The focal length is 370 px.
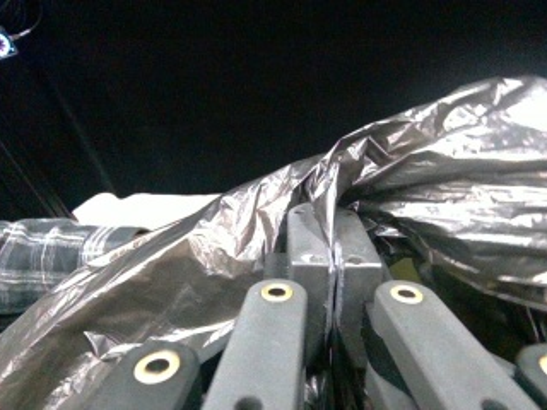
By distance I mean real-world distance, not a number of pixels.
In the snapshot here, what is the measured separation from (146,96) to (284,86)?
433mm

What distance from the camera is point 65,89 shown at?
116.8cm

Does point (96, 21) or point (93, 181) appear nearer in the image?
point (96, 21)

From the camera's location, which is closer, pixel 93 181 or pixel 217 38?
pixel 217 38

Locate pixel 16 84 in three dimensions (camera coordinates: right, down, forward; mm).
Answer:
(-742, -348, 1081)

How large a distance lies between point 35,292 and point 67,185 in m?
1.04

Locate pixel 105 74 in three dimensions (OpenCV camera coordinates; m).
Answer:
(-0.508, -0.395, 1.129)

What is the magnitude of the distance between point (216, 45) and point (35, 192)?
0.74 meters

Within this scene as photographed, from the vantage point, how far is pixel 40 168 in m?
1.22

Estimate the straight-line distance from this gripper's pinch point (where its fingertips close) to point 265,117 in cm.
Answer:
111.1

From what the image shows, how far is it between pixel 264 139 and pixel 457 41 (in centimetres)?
63.1

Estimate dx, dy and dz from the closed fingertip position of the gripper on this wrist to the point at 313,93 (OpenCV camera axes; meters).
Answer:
(0.112, -0.347, 1.016)

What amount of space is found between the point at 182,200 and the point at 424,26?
0.95m

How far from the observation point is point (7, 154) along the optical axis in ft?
3.61

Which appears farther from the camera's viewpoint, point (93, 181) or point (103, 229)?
point (93, 181)

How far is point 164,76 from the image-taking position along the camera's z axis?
1118 millimetres

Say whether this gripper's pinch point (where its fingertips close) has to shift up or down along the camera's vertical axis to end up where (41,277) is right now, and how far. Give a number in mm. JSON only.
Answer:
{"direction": "down", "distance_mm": 69}

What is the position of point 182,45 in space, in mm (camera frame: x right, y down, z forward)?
(-259, -454, 1057)

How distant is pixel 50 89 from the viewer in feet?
3.82

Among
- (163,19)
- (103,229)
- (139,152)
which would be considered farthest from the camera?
(139,152)

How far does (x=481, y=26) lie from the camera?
991 mm

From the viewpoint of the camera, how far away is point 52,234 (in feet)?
1.36

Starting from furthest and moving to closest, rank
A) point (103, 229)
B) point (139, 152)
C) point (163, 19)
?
point (139, 152), point (163, 19), point (103, 229)

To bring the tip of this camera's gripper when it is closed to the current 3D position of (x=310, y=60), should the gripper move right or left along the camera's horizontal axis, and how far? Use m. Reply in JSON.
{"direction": "right", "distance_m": 0.095}

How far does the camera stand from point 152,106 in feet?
3.89

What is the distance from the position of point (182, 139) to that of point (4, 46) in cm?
52.5

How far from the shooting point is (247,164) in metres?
1.31
